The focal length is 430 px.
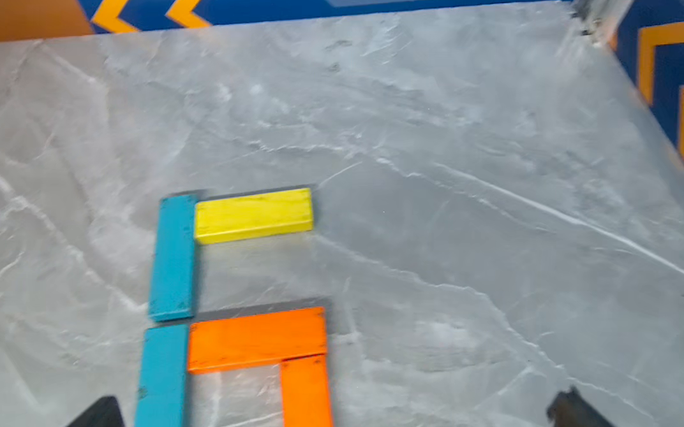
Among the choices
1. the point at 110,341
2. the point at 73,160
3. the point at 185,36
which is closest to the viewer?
the point at 110,341

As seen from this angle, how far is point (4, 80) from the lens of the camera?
43.1 centimetres

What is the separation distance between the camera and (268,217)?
33.5cm

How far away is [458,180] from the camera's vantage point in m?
0.368

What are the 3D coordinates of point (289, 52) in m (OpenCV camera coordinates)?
(-0.057, -0.161, 0.444)

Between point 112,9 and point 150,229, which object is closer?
point 150,229

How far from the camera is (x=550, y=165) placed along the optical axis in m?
0.376

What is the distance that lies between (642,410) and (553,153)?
0.631ft

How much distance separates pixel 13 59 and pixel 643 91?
2.263ft

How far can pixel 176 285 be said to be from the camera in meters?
0.310

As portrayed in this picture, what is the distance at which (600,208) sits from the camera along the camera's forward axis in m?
0.355

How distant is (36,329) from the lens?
0.312m

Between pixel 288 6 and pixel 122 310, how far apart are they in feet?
1.130

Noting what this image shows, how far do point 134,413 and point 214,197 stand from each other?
15.4cm

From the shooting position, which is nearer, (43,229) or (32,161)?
(43,229)

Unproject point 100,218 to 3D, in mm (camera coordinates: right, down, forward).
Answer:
(-199, 3, 353)

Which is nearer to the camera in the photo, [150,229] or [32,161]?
[150,229]

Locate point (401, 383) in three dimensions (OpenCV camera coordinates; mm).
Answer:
(38, 103, 293)

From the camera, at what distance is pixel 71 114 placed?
16.06 inches

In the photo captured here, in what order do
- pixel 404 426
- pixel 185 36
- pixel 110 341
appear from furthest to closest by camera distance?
pixel 185 36 → pixel 110 341 → pixel 404 426

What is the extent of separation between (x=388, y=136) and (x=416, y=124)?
3.1 centimetres

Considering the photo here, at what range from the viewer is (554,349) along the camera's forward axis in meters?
0.303
